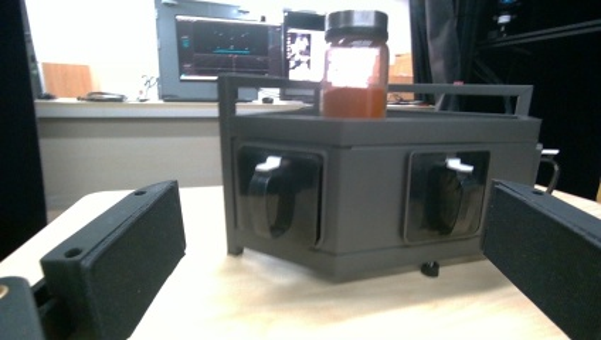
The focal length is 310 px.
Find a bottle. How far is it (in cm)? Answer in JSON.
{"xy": [356, 72], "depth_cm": 26.2}
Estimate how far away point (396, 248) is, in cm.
22.2
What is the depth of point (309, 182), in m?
0.201
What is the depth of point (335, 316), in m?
0.187
